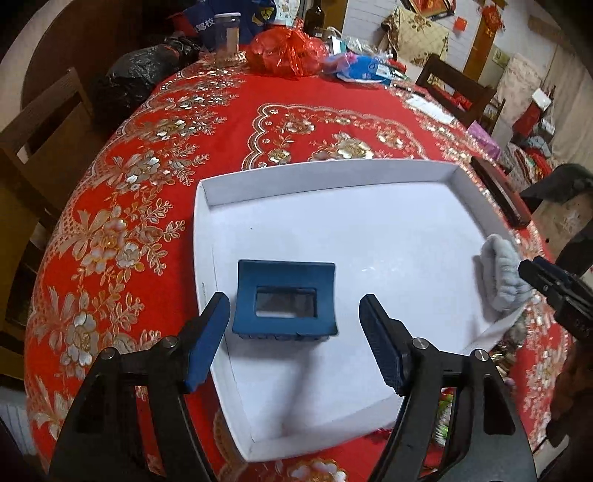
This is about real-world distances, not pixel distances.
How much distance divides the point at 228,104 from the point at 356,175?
0.271 meters

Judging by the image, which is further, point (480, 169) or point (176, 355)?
point (480, 169)

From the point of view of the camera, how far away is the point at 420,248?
0.202 m

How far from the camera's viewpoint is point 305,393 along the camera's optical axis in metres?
0.129

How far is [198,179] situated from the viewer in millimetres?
227

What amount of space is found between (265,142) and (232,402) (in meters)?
0.278

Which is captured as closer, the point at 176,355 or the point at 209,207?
the point at 176,355

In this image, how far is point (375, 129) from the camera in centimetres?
32.8

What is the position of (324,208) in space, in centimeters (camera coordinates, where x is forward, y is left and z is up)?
(21.5, -2.9, 3.3)

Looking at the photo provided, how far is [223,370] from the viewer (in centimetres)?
11.9

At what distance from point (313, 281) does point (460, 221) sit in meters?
0.225

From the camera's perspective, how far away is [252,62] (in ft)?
1.453

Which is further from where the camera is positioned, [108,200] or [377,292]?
[108,200]

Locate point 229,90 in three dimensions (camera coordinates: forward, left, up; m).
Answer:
(0.375, 0.129, 0.309)

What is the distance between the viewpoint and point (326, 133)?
0.300 metres

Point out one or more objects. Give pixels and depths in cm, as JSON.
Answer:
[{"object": "shallow white tray", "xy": [326, 169], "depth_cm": 21.3}]

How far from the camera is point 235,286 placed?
0.167 metres

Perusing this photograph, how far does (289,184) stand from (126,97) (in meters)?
0.667
